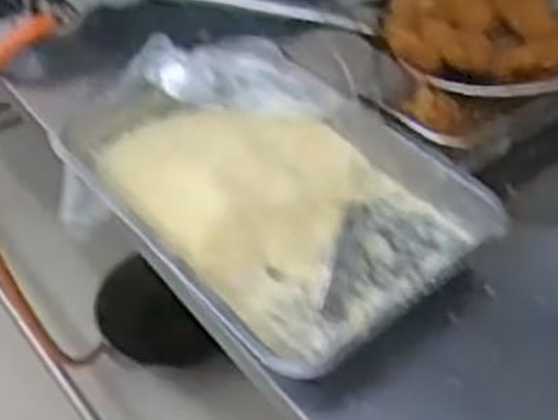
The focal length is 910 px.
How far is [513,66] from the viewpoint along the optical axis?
3.405 ft

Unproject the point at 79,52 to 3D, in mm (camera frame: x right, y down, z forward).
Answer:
(-257, -202, 1159)

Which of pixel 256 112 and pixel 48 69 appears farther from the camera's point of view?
pixel 48 69

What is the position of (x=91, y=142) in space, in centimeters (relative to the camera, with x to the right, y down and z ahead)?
(-19.6, -7.1, 94.4)

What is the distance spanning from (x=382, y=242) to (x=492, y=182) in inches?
5.68

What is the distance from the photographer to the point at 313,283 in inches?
33.28

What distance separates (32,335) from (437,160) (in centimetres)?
106.4

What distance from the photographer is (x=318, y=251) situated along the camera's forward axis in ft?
2.847

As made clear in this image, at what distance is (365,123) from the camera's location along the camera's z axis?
0.930 metres

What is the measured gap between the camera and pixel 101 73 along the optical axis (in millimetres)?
1171

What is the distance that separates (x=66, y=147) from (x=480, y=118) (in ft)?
1.408

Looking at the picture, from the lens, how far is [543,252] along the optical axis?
1.103 metres

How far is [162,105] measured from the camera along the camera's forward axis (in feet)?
3.246

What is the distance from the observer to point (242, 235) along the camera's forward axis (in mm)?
882

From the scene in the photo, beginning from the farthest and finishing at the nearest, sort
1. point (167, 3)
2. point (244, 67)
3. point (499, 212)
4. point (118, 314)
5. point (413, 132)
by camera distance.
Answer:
1. point (118, 314)
2. point (167, 3)
3. point (244, 67)
4. point (413, 132)
5. point (499, 212)

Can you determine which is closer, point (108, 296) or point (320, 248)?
point (320, 248)

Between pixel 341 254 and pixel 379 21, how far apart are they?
334 mm

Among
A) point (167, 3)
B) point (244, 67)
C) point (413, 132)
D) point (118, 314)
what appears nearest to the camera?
point (413, 132)

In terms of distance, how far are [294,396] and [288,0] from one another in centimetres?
49.6

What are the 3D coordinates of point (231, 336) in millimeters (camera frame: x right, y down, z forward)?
(-41, 110, 788)

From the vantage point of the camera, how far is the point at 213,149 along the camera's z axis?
952mm

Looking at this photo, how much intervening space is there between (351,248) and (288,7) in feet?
1.103

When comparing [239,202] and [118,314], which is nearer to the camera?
[239,202]
